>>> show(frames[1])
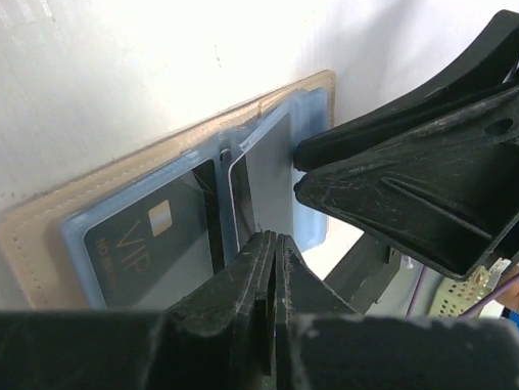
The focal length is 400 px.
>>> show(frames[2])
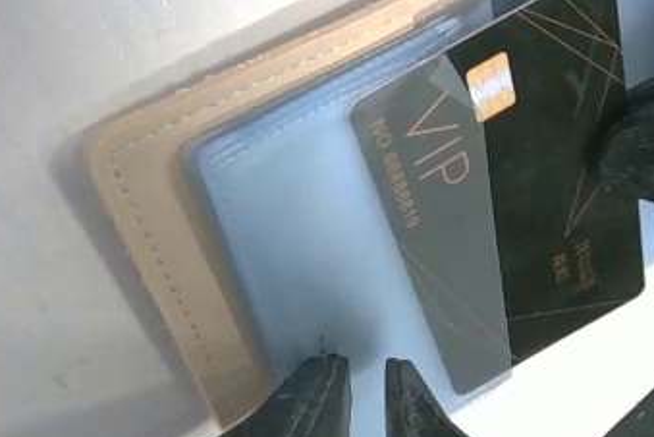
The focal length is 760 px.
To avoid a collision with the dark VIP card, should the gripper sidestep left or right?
left
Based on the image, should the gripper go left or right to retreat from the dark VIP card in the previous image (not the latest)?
right
